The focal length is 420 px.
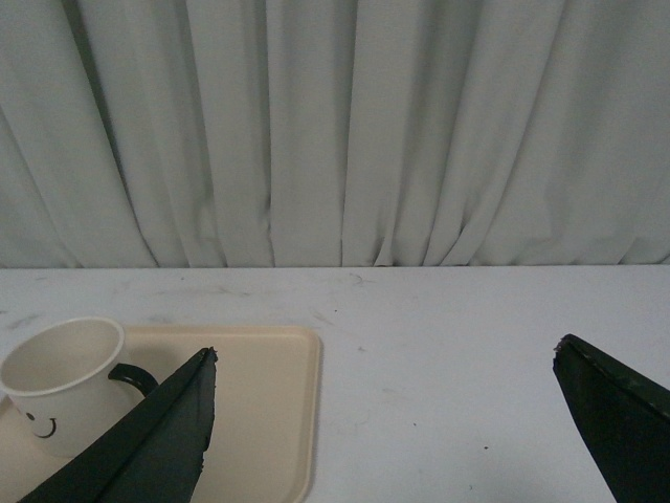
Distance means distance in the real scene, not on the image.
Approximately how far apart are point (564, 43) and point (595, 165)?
16.1cm

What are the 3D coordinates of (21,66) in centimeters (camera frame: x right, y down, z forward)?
(-34.9, -21.1, 45.9)

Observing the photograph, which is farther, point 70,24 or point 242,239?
point 242,239

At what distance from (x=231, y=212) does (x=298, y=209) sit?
0.300 ft

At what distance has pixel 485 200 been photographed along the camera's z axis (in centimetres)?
54.4

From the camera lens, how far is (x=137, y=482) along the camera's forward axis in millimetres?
67

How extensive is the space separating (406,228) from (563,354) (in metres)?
0.499

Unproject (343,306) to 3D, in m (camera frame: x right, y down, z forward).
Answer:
(0.011, 0.066, 0.552)

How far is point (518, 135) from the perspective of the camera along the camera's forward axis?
490 millimetres

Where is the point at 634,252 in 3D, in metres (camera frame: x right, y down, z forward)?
(0.448, -0.007, 0.618)

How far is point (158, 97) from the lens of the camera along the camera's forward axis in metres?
0.467

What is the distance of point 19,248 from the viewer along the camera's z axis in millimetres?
622

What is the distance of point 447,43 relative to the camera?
1.498 ft

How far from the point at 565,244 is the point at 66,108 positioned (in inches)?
26.90

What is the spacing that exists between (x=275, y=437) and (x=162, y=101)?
0.381 meters

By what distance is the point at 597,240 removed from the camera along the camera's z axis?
1.963 ft

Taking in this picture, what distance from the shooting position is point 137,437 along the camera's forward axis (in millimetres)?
69

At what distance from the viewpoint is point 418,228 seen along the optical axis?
58.8 centimetres

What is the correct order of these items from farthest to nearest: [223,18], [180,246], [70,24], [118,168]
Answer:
[180,246] → [118,168] → [70,24] → [223,18]

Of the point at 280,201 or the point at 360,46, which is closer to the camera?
the point at 360,46

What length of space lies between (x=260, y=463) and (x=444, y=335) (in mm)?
258

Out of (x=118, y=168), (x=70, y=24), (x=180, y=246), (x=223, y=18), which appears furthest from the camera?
(x=180, y=246)

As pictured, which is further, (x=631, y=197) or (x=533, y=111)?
(x=631, y=197)
